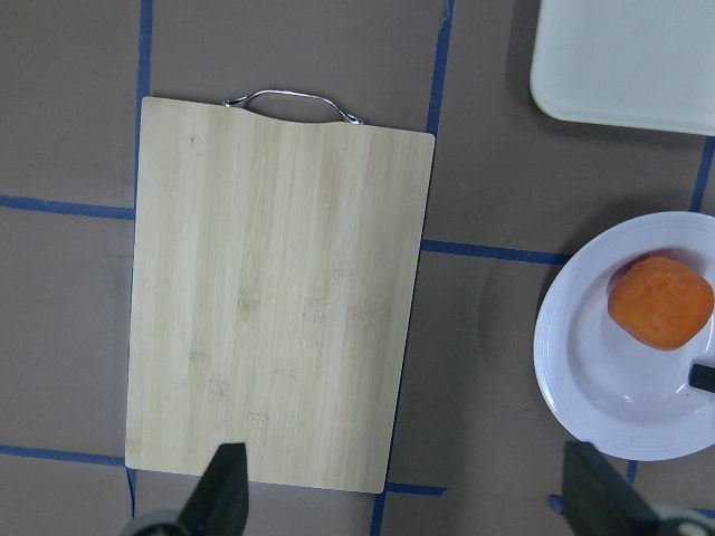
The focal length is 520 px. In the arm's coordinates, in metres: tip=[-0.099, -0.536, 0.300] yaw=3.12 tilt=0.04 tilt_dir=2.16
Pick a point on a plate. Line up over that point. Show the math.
Plate: pixel (619, 393)
Spot straight below the gripper: (368, 285)
Offset right in the picture ≈ 0.227 m
Offset up in the picture ≈ -0.106 m
Picture right, in the arm's axes = (cos(yaw), sin(yaw)) = (cos(3.12), sin(3.12)) = (-1.000, 0.022)
Picture up, in the arm's axes = (-sin(yaw), cos(yaw)) = (-0.022, -1.000)
Move = offset right × picture right + offset up × picture up = 0.227 × (-1.000, 0.022) + (-0.106) × (-0.022, -1.000) = (-0.225, 0.111) m
Target = tip + move = (-0.099, -0.536) + (-0.225, 0.111) = (-0.324, -0.425) m
Length of the move = √((-0.225)² + 0.111²) = 0.251 m
Lined up already (within 0.02 m)? 0.251 ≥ 0.02, so no
